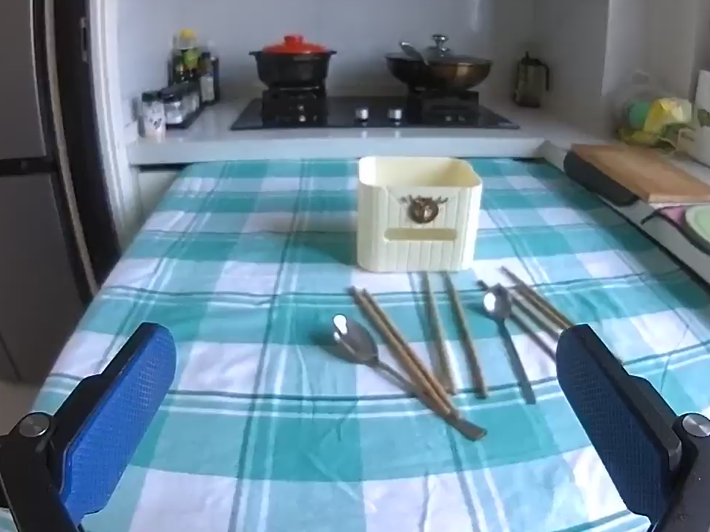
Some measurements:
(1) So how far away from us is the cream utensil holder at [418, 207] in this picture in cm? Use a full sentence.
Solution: The scene depth at the cream utensil holder at [418, 207] is 57.1 cm.
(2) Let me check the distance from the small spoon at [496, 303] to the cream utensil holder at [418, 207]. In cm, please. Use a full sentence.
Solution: As the crow flies, the small spoon at [496, 303] to the cream utensil holder at [418, 207] is 15.5 cm.
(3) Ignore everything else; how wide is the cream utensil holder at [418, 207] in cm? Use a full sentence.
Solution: The cream utensil holder at [418, 207] measures 15.8 cm across.
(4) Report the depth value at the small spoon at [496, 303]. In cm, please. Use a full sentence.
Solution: The depth of the small spoon at [496, 303] is 51.5 cm.
